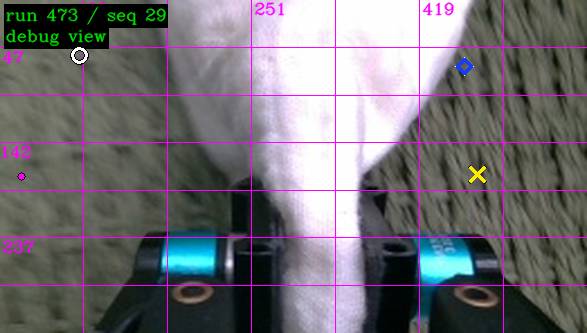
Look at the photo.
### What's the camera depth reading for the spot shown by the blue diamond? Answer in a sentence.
The distance between the lens and the spot shown by the blue diamond is 129mm.

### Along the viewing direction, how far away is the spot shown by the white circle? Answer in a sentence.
The camera depth at the spot shown by the white circle is 117mm.

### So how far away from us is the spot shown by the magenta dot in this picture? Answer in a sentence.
The distance between the lens and the spot shown by the magenta dot is 112mm.

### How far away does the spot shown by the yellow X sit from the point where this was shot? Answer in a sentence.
The distance between the camera and the spot shown by the yellow X comes out to 128mm.

